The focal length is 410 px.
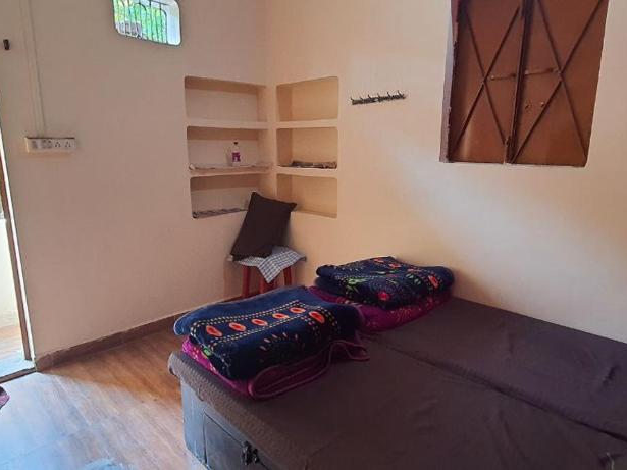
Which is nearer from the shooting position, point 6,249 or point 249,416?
point 249,416

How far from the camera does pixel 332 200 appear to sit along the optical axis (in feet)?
11.5

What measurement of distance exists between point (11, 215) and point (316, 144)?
218 cm

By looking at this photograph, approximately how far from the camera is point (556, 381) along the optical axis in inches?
62.2

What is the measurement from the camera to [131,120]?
2855 mm

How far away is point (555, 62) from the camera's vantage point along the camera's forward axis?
2.09m

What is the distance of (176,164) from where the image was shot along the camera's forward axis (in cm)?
314

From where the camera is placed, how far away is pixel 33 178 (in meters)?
2.49

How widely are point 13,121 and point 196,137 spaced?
51.2 inches

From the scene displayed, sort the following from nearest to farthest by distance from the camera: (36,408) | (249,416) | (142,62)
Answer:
(249,416), (36,408), (142,62)

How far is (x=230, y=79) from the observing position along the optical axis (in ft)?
10.9

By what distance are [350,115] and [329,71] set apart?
15.5 inches

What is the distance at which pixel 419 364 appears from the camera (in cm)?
173

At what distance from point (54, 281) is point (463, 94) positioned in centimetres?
278

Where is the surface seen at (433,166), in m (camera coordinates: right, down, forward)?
(0.73, -0.41, 2.51)

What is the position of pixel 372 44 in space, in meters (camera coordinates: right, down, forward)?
(0.39, -1.25, 2.70)

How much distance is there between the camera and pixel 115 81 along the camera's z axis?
2.75 meters

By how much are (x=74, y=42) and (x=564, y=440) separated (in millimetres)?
3145

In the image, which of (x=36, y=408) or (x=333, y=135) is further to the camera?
(x=333, y=135)

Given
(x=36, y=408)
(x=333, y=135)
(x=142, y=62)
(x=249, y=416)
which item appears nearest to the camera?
(x=249, y=416)

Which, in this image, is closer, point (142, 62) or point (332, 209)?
point (142, 62)

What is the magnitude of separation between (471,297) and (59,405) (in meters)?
2.42

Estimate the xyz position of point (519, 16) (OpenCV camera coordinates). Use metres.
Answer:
(1.09, -1.16, 2.18)
